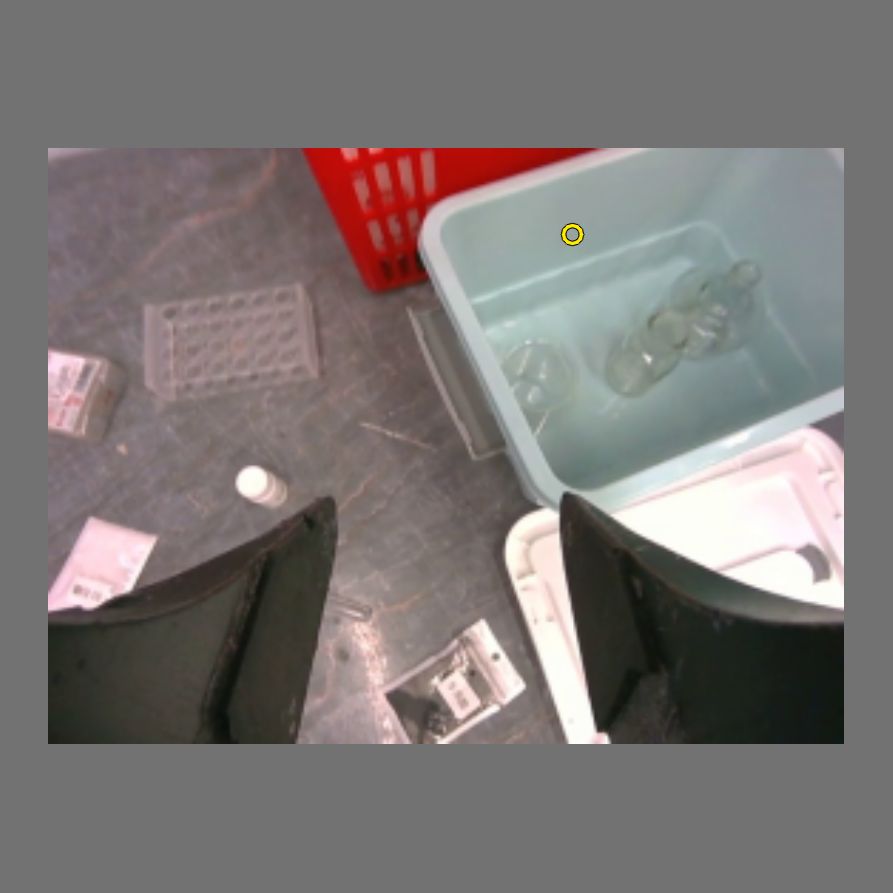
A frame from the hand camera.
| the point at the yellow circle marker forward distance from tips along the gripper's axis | 28.4 cm. |
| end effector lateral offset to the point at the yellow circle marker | Right by 9.4 cm. |
